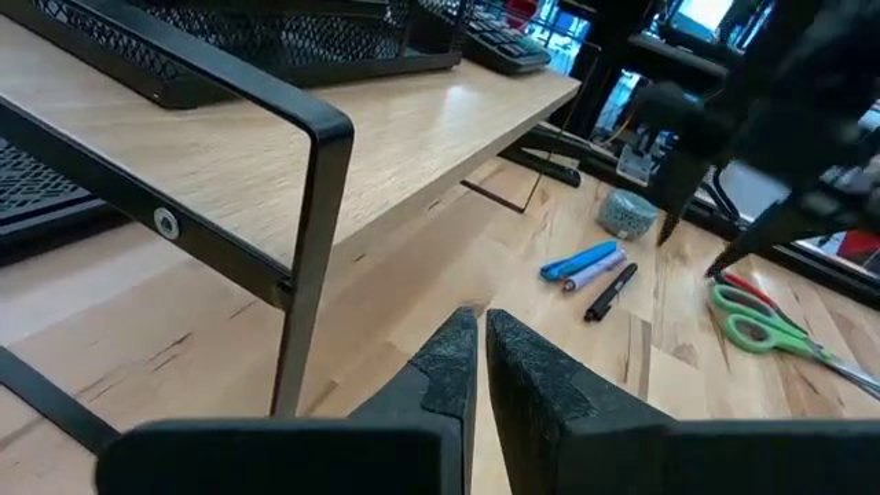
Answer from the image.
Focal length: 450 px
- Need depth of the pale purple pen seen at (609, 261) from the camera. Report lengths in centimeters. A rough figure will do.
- The camera is 45 centimetres from the pale purple pen seen at (609, 261).
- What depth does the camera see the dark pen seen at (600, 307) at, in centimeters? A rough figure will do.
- Somewhere near 38 centimetres.
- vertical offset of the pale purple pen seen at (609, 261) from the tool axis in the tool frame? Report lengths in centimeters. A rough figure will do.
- In the gripper frame, the vertical correction needed to align with the pale purple pen seen at (609, 261) is 11 centimetres down.
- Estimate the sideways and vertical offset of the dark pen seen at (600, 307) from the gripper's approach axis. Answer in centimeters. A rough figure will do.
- The alignment correction needed for the dark pen seen at (600, 307) in gripper coordinates is 12 centimetres right and 12 centimetres down.
